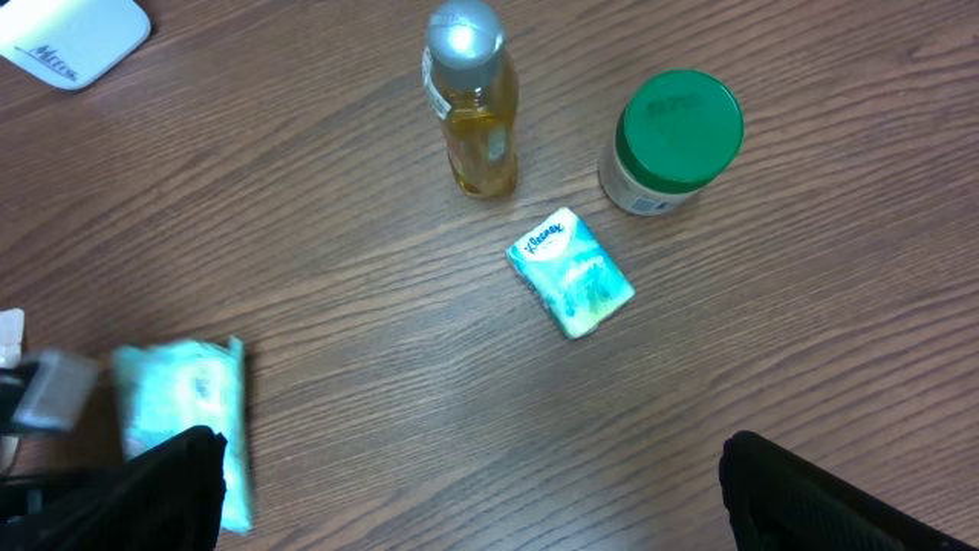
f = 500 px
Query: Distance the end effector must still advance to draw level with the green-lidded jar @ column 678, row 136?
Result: 21 centimetres
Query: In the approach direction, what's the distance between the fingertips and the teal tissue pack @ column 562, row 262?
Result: 22 centimetres
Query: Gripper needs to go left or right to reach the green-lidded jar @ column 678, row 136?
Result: right
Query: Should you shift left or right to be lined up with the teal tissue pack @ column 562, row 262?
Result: right
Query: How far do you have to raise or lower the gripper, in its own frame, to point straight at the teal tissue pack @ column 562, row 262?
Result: down 6 centimetres
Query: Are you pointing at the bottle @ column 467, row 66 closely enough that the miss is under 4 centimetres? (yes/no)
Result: no
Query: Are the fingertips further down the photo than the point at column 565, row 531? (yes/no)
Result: no
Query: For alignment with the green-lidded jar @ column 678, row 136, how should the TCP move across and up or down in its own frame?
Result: right 10 centimetres / up 3 centimetres
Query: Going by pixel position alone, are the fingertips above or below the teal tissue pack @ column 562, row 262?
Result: below
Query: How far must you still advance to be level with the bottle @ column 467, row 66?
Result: 15 centimetres
